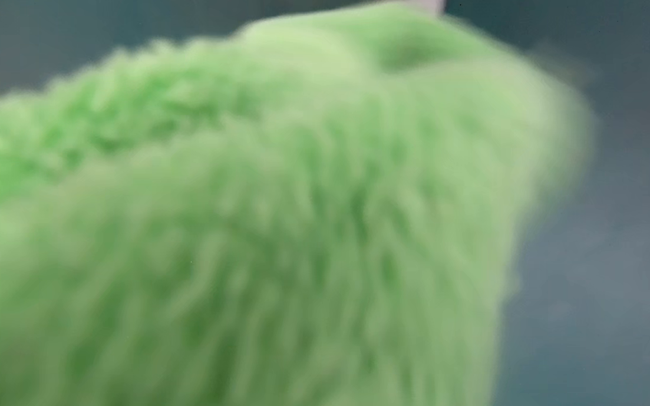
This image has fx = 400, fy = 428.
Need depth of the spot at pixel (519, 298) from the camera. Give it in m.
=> 0.138 meters
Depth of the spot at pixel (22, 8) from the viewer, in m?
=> 0.117 meters
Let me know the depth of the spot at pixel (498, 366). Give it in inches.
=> 5.9 inches
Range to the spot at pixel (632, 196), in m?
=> 0.121 meters
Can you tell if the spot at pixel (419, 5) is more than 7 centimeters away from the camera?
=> yes
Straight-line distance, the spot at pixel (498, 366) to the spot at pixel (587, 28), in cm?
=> 10.3 centimeters
